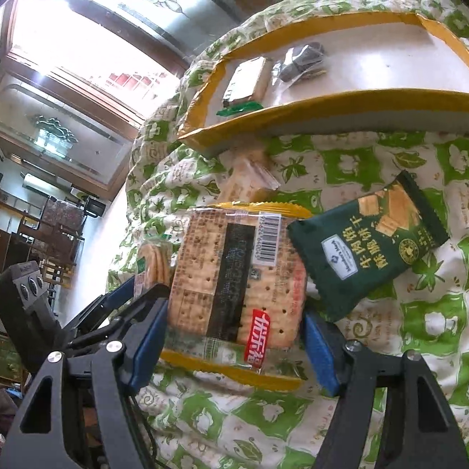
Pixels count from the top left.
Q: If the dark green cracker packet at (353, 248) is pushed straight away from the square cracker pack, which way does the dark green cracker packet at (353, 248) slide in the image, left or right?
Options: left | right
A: right
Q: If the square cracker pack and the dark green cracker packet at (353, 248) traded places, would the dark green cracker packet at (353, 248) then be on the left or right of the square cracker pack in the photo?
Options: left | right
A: left
